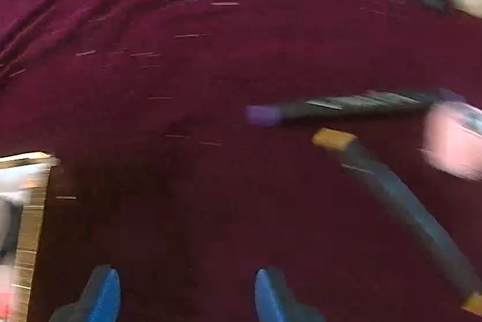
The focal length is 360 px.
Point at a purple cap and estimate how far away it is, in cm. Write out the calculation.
Location: (262, 115)
Edge pixels: (246, 116), (281, 116)
Size in pixels = 281 - 246 = 35 px
Actual size ≈ 2.6 cm
Distance = focal length · actual size / size in pixels = 360 · 2.6 / 35 = 26.7 cm
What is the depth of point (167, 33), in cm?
32.0
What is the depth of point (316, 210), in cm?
22.2
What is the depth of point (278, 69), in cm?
27.3
